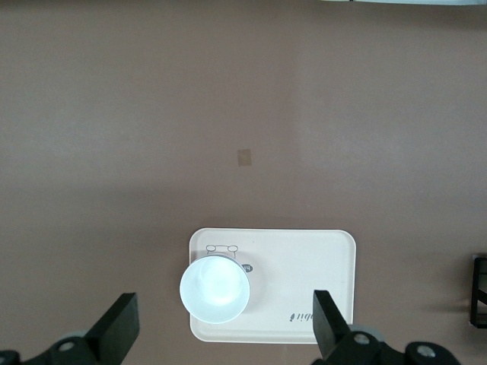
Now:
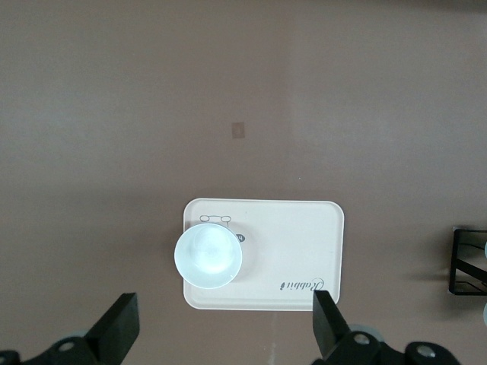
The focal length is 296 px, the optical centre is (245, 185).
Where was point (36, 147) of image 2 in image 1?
[41, 177]
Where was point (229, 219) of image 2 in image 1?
[236, 248]
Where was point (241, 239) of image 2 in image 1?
[249, 269]
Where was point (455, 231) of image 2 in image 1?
[475, 260]
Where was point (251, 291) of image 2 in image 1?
[260, 323]
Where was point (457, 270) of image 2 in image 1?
[479, 301]
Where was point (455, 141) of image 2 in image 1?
[473, 164]
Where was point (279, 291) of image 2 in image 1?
[289, 323]
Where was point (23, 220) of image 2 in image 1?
[28, 251]
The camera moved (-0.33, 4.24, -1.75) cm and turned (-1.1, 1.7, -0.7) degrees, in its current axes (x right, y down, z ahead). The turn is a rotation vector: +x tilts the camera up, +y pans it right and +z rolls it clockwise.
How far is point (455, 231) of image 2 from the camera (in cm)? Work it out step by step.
Match in image 1: (475, 260)
Lens distortion: small
With the camera's turn undone = (475, 260) rotated by (1.1, -1.7, 0.7) degrees = (459, 255)
Disparity in y = 255 − 231 = 24 px
Pixels from centre = 255 − 185 = 70 px
Depth = (focal length × move down − pixels from centre × move ahead) ÷ disparity = (296 × 4.24 − 70 × (-1.75)) ÷ 24 = (1255.04 − (-122.5)) ÷ 24 = 1377.54 ÷ 24 = 57.4 cm
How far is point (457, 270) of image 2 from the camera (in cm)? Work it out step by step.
Match in image 1: (479, 301)
Lens distortion: small
With the camera's turn undone = (479, 301) rotated by (1.1, -1.7, 0.7) degrees = (462, 295)
Disparity in y = 295 − 270 = 25 px
Pixels from centre = 295 − 185 = 110 px
Depth = (focal length × move down − pixels from centre × move ahead) ÷ disparity = (296 × 4.24 − 110 × (-1.75)) ÷ 25 = (1255.04 − (-192.5)) ÷ 25 = 1447.54 ÷ 25 = 57.9 cm
